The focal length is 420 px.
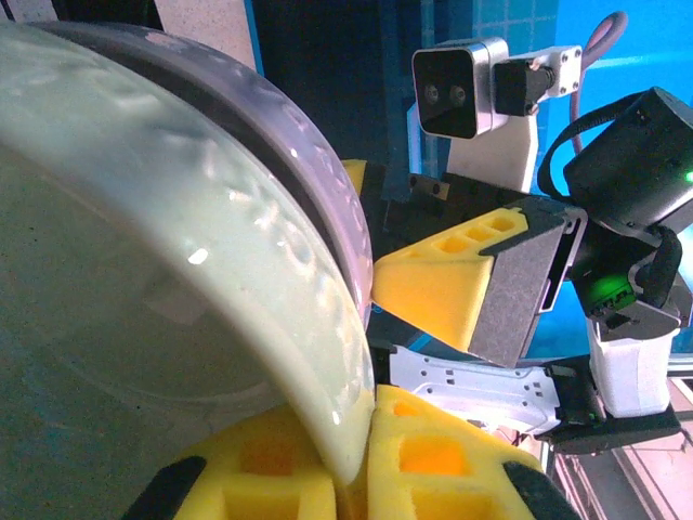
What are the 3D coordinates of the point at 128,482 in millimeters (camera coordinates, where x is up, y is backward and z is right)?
(-63, -118, -62)

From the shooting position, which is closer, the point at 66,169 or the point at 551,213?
the point at 66,169

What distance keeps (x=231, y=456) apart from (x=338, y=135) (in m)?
0.630

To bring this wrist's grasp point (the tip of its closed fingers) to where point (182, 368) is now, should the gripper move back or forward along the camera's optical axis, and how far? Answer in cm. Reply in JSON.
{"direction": "forward", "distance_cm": 2.4}

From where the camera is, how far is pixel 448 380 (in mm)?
438

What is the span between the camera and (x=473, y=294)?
13.7cm

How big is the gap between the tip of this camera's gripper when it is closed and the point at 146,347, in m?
0.063

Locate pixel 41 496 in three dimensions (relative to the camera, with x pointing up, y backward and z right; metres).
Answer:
(-0.066, -0.116, -0.084)

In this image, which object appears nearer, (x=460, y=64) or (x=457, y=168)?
(x=460, y=64)

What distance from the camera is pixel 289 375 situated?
53 millimetres

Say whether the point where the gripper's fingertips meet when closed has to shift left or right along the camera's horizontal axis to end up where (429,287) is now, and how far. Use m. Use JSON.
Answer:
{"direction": "right", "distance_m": 0.026}

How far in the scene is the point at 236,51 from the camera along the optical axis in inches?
19.42

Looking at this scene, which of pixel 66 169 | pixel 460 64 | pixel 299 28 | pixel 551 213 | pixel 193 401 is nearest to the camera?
pixel 66 169

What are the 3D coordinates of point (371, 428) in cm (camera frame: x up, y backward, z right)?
(-2.9, -7.3, 0.4)

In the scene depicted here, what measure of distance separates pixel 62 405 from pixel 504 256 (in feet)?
0.459

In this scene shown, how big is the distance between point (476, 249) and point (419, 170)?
1.801 ft

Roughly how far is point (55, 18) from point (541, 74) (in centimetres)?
25.0

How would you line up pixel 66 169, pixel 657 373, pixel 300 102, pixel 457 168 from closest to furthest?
pixel 66 169, pixel 457 168, pixel 657 373, pixel 300 102

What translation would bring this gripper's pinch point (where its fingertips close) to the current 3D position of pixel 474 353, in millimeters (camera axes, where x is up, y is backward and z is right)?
(1, -56, 44)

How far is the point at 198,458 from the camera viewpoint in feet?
0.207

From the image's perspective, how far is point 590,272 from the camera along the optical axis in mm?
276

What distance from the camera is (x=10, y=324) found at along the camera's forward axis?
111 millimetres

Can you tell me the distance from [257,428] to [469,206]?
16.4 cm

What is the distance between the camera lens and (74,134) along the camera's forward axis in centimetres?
4.5

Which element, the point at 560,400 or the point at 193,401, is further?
the point at 560,400

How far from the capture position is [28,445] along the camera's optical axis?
0.115m

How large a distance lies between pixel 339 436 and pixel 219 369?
6.3 centimetres
